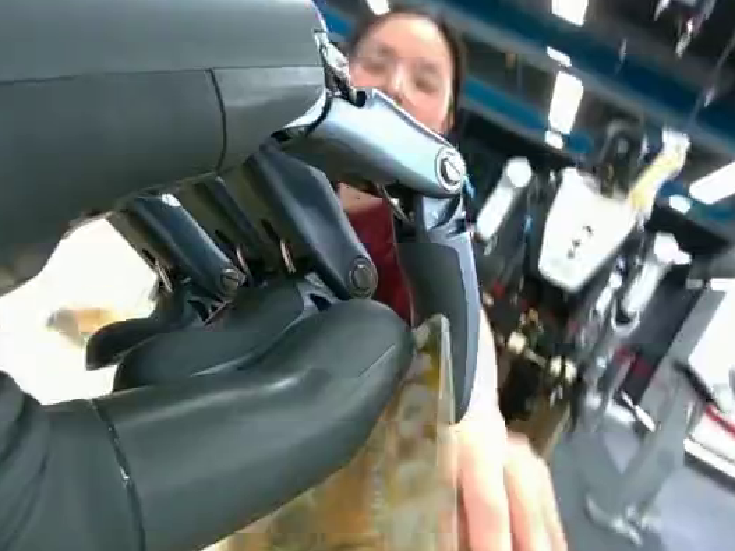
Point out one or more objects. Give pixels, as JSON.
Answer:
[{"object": "glossy brown-gold card", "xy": [392, 512]}]

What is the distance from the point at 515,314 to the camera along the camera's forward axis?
1.969 meters

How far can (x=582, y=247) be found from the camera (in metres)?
1.755

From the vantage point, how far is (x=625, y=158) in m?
1.803

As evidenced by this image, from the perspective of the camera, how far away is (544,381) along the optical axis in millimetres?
1980

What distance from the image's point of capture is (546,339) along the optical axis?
1963 millimetres

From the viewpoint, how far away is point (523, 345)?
1.983 meters

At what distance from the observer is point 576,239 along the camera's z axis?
1.759 meters

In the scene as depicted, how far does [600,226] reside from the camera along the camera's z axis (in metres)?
1.741
